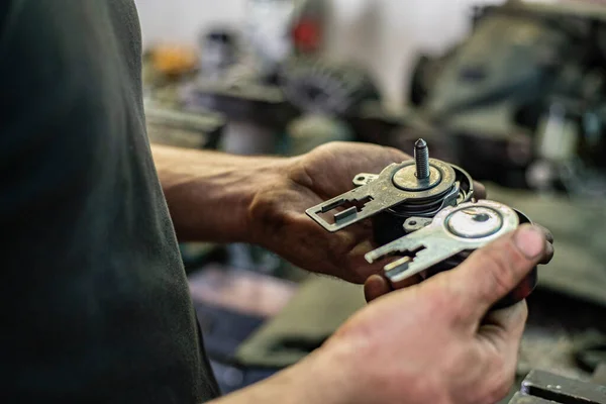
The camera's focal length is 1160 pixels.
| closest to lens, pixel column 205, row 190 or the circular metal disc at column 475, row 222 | The circular metal disc at column 475, row 222 |
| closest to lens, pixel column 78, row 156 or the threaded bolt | Pixel column 78, row 156 |
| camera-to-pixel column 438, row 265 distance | 27.7 inches |
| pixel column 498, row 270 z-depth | 26.5 inches |
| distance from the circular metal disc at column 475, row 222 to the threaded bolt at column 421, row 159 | 2.6 inches |
